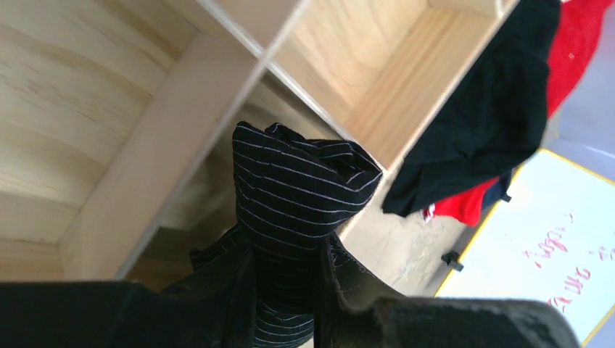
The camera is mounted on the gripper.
- in the picture how much farther away the spot at (x=340, y=84) is than the spot at (x=96, y=32)
Give it in millimetres.
= 83
- Find the depth of the striped underwear located at (x=302, y=185). Give it in millimetres.
= 104
- Tell me the distance from the viewpoint to the spot at (x=37, y=158). Give it in millimetres.
= 109
- Can you tell how far the spot at (x=545, y=18) is from the camera, in millimetres?
= 252
- Give the depth of the spot at (x=176, y=183) relative to the camera. Give it in millimetres.
= 97
- What's the camera's distance to the spot at (x=585, y=130), in millimetres?
= 623
- Can you tell if the spot at (x=548, y=291) is more than 1400 millimeters away from the camera? (Y/N)
= N
- what is distance between the spot at (x=548, y=291) and the striped underwear located at (x=302, y=185)
Give it in millimetres.
= 660
